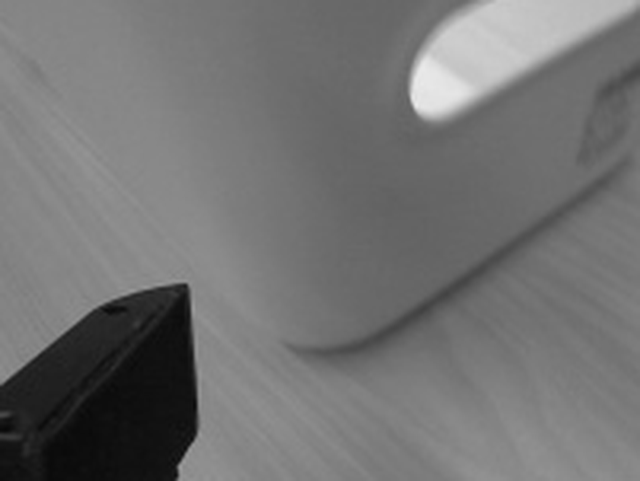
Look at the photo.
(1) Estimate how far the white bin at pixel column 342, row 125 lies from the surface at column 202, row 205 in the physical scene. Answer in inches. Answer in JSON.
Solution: {"answer_in": 1.9}
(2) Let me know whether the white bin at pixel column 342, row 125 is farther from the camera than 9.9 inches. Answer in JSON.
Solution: {"answer": false}
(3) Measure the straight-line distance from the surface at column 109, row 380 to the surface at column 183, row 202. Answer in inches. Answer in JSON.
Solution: {"answer_in": 4.9}
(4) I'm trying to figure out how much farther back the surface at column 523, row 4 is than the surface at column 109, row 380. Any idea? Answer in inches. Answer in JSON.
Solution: {"answer_in": 9.0}
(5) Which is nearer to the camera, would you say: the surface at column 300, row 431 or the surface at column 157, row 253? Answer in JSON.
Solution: {"answer": "surface at column 300, row 431"}
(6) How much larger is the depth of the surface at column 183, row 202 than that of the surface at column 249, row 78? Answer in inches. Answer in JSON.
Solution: {"answer_in": 2.3}
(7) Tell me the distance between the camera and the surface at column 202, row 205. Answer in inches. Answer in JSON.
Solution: {"answer_in": 7.1}
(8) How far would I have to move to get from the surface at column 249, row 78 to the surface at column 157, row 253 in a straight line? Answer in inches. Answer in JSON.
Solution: {"answer_in": 5.4}
